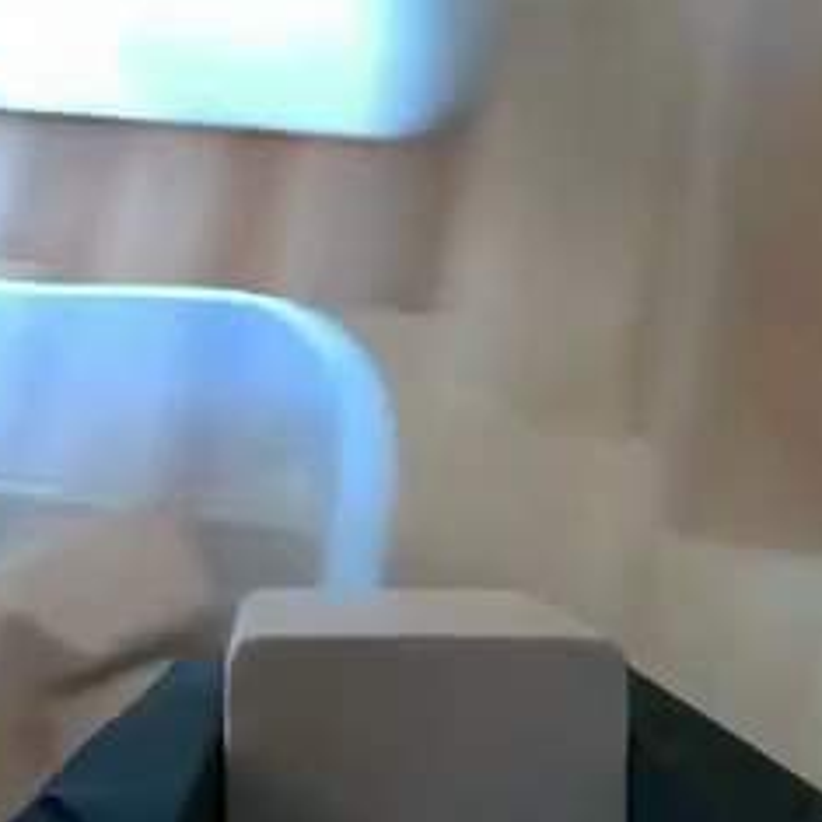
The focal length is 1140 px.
**Question:** Grasp planning: width of the plain tan block seen at (120,589)?
**Answer:** 4.1 cm

**Question:** What's nearer the camera in this picture, the tan wooden block seen at (421,701) or the plain tan block seen at (120,589)?
**Answer:** the tan wooden block

**Question:** Distance of the tan wooden block seen at (421,701) relative to the plain tan block seen at (120,589)?
**Answer:** 14.9 cm

